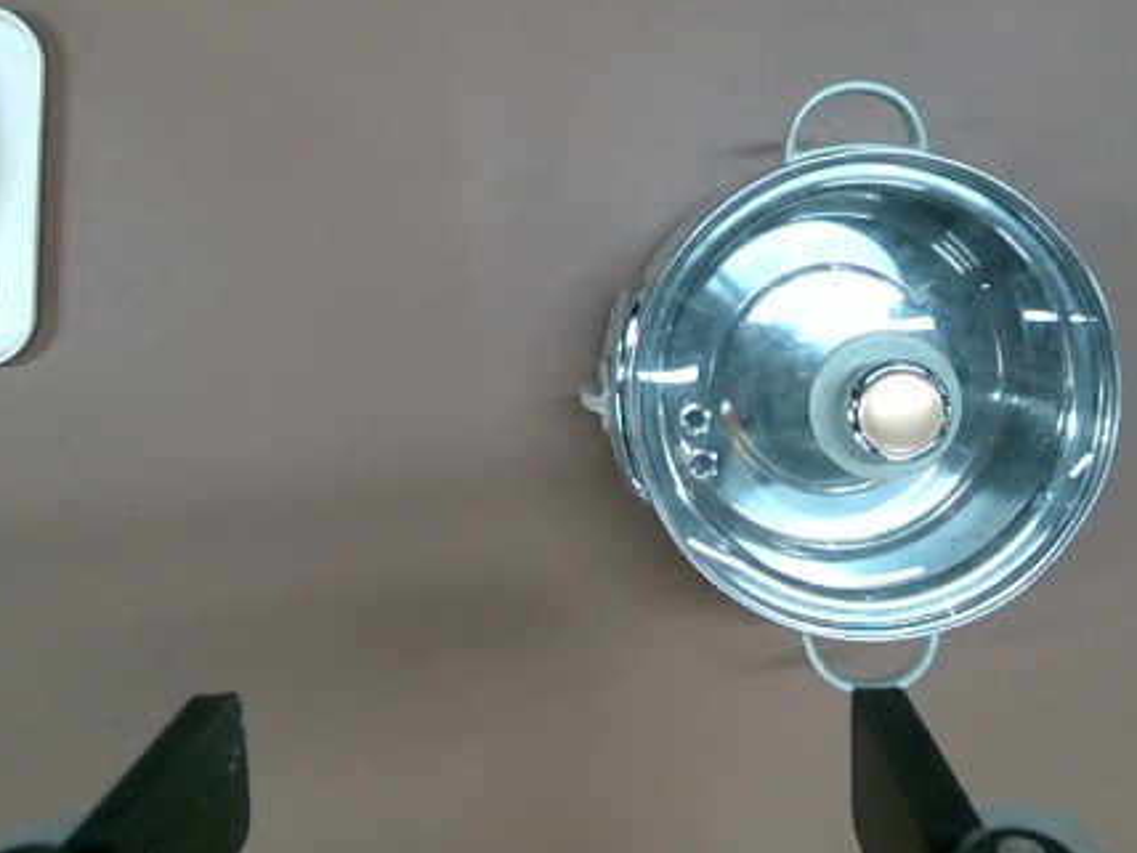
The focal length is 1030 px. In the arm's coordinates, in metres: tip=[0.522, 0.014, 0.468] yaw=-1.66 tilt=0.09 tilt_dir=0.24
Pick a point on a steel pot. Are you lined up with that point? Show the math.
Steel pot: pixel (856, 397)
Going straight down, the gripper lands at: (612, 428)
Offset right in the picture ≈ 0.111 m
Offset up in the picture ≈ 0.022 m
Picture right, in the arm's axes = (cos(yaw), sin(yaw)) = (cos(-1.66), sin(-1.66)) = (-0.089, -0.996)
Picture up, in the arm's axes = (-sin(yaw), cos(yaw)) = (0.996, -0.089)
Move = offset right × picture right + offset up × picture up = 0.111 × (-0.089, -0.996) + 0.022 × (0.996, -0.089) = (0.012, -0.113) m
Target = tip + move = (0.522, 0.014) + (0.012, -0.113) = (0.534, -0.099) m
Distance to move = √(0.012² + (-0.113)²) = 0.114 m
Lined up (within 0.02 m)? 0.114 ≥ 0.02, so no
